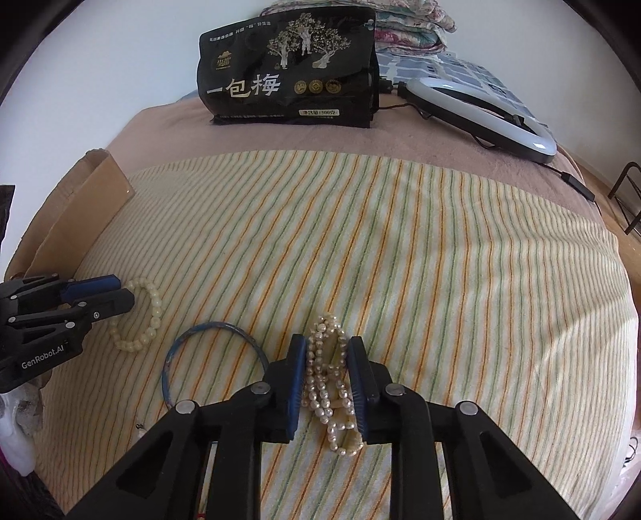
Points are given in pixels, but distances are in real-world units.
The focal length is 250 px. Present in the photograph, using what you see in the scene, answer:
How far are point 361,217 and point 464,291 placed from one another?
82mm

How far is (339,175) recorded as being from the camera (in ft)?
0.613

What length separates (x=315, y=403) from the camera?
107mm

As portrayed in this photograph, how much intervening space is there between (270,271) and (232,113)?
0.260 m

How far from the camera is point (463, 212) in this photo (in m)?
0.158

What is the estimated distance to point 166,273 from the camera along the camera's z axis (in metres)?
0.156

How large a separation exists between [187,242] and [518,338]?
0.238 meters

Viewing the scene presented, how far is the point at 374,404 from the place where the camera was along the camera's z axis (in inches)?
2.72

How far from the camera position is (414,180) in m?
0.178

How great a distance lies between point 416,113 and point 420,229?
222 mm

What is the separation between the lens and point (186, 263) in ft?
0.517

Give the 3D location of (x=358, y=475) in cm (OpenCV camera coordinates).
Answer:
(1.7, 9.5, 9.0)

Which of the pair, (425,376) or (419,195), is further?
(419,195)

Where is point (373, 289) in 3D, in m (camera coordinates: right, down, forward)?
(0.028, 0.006, 0.135)

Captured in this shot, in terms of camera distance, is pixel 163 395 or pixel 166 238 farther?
pixel 166 238

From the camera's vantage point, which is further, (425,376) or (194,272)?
(194,272)

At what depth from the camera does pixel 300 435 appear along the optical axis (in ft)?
0.336
